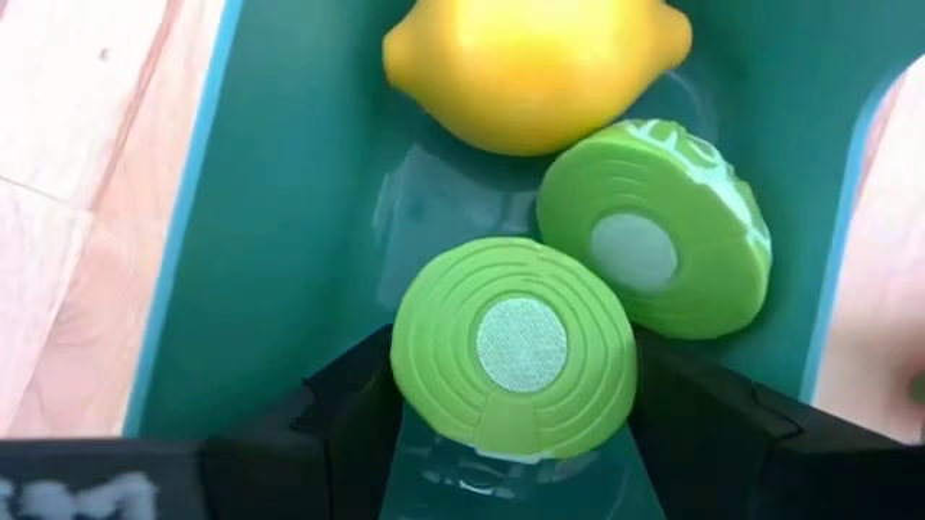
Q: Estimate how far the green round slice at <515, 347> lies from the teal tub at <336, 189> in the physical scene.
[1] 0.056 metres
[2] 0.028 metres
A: [1]
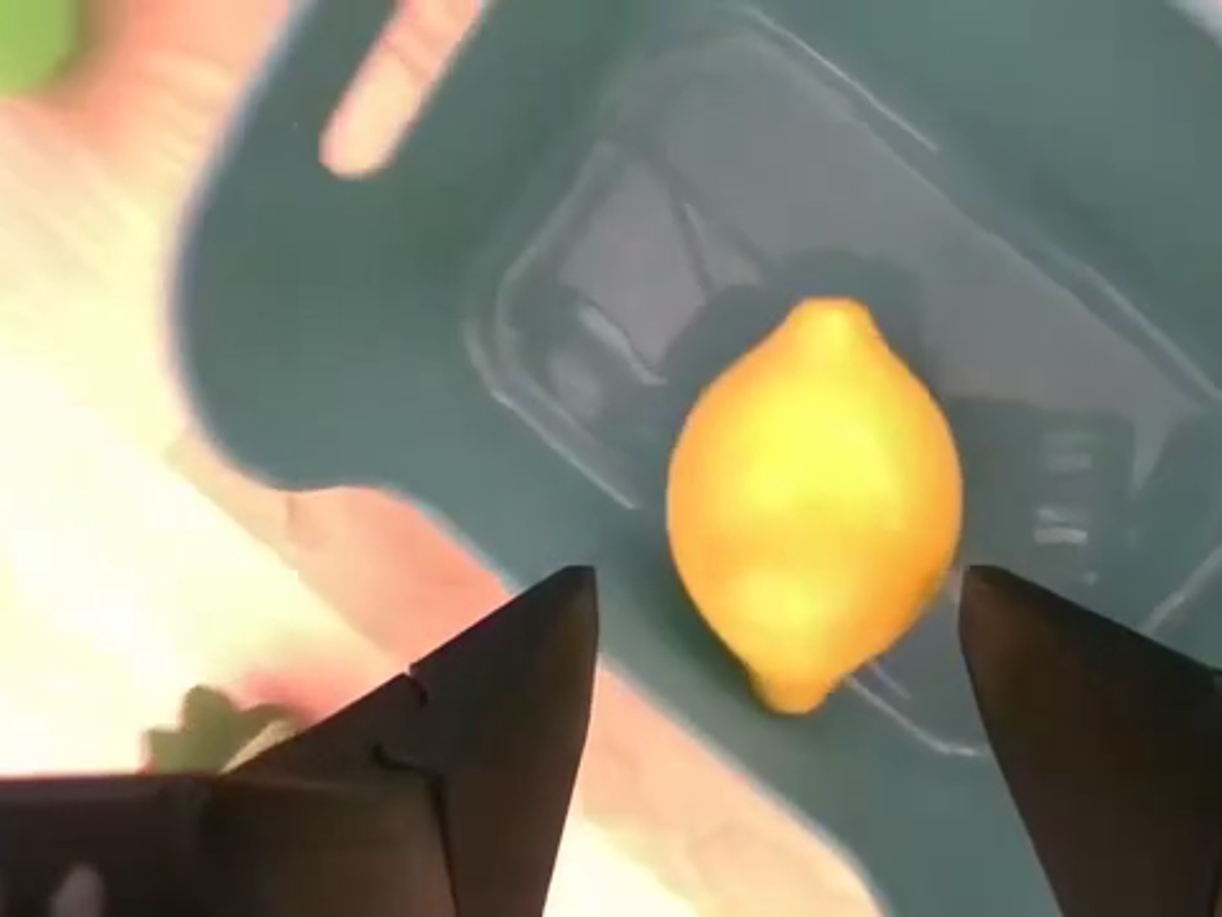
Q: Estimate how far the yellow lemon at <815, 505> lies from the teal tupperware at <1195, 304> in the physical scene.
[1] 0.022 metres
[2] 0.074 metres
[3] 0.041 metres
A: [2]
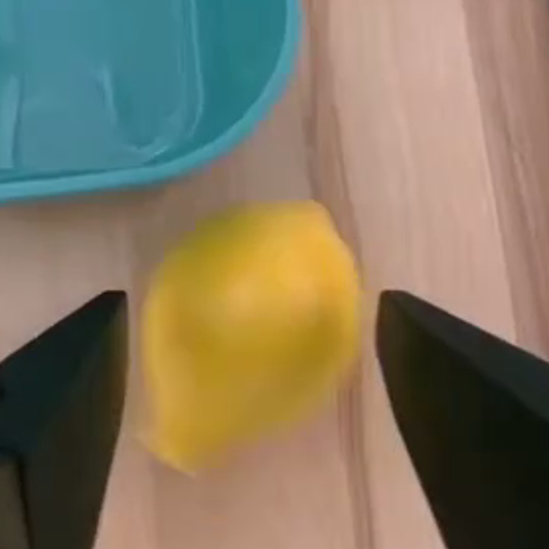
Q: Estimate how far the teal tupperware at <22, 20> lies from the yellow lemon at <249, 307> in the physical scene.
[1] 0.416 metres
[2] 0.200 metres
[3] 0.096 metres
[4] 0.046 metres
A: [3]
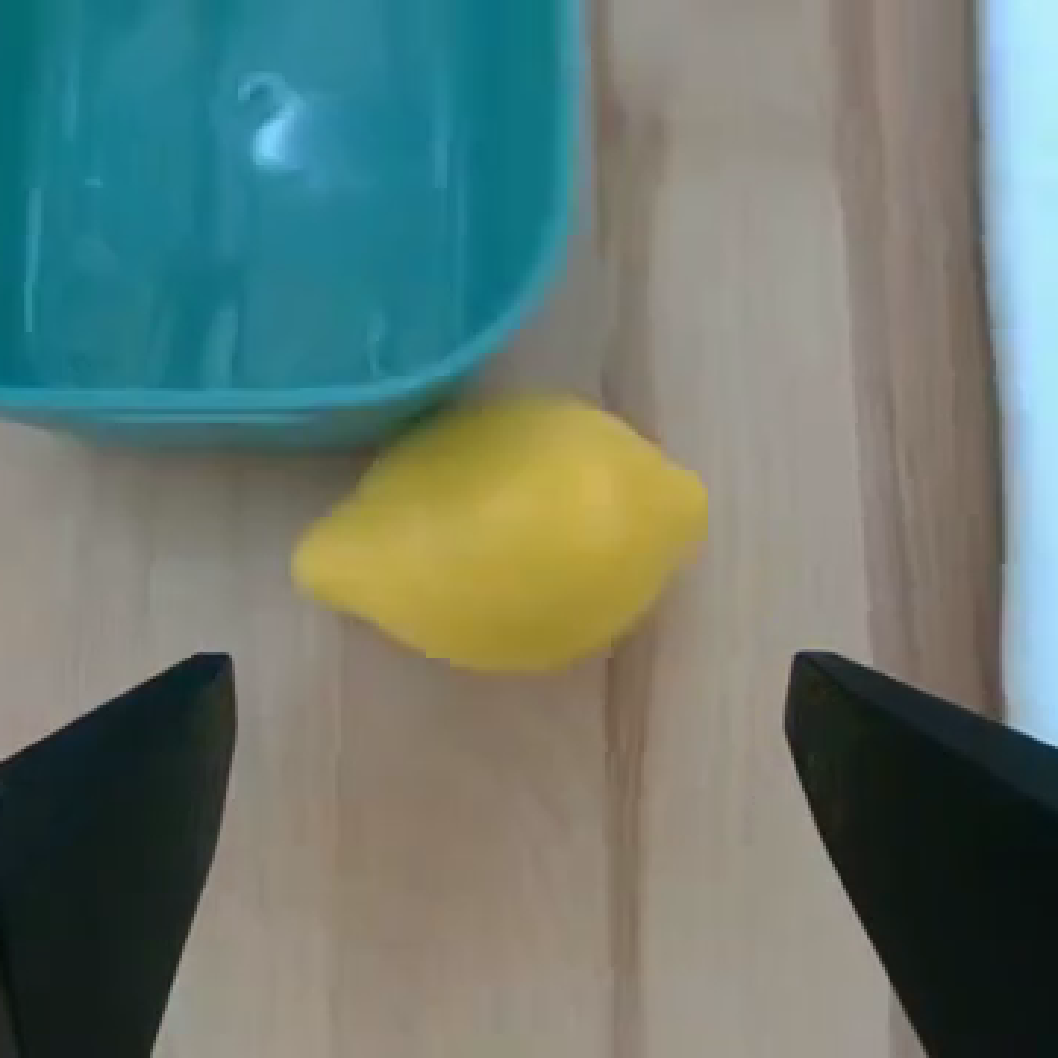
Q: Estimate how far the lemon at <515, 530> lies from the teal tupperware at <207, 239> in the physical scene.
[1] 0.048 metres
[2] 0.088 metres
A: [2]
